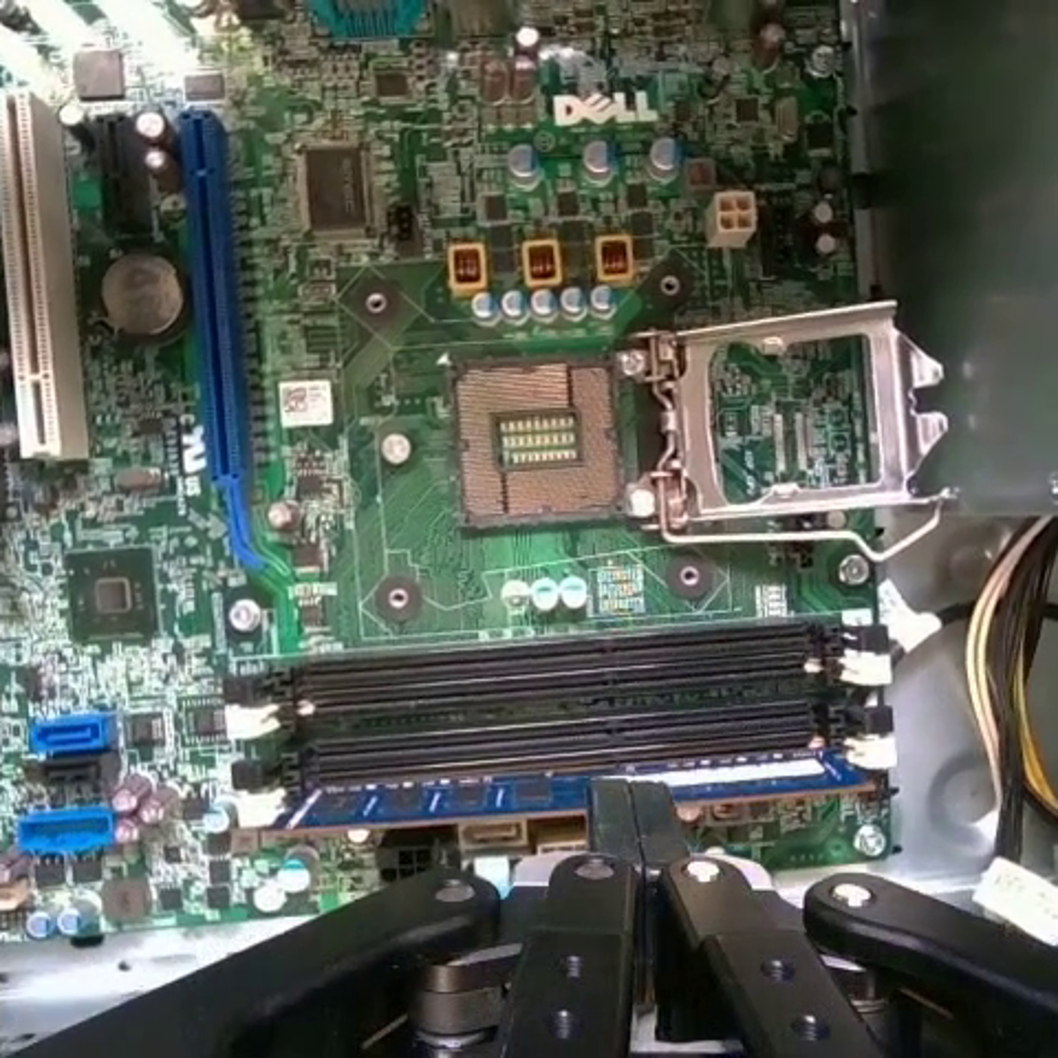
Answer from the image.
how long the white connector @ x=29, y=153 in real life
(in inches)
3.4 inches.
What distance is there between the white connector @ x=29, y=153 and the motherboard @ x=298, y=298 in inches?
2.7 inches.
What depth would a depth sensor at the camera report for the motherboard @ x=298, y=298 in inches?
8.6 inches.
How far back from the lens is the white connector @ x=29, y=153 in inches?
8.0 inches.
